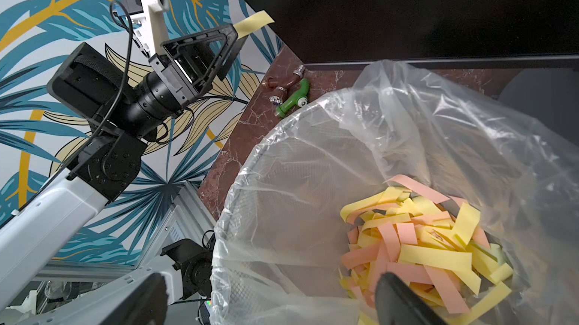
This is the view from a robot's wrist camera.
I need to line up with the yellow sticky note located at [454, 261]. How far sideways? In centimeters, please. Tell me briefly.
20.1 centimeters to the right, roughly.
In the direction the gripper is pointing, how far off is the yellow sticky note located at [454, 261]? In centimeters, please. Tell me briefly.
13.2 centimeters more.
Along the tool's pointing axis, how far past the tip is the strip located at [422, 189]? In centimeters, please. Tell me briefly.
Something like 17.4 centimeters.
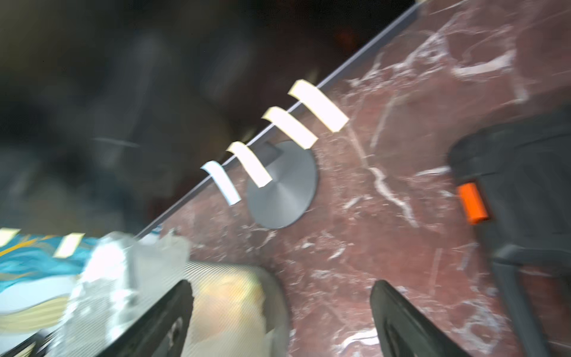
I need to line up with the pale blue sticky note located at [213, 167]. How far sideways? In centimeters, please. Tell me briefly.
10.9 centimeters to the left, roughly.
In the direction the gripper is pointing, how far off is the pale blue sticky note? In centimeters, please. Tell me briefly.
22.3 centimeters more.
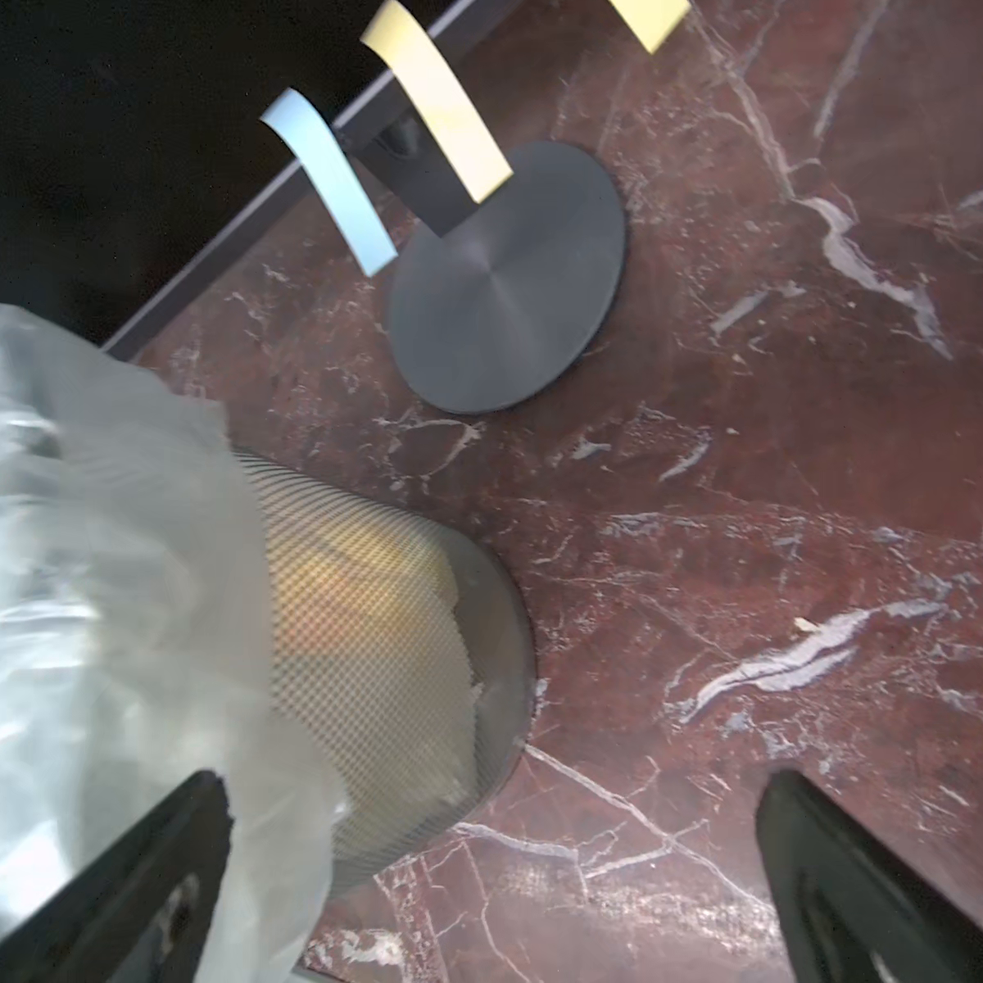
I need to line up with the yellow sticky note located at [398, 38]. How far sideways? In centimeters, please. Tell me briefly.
4.0 centimeters to the left, roughly.
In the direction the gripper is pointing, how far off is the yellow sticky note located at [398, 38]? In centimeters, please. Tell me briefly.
20.9 centimeters more.
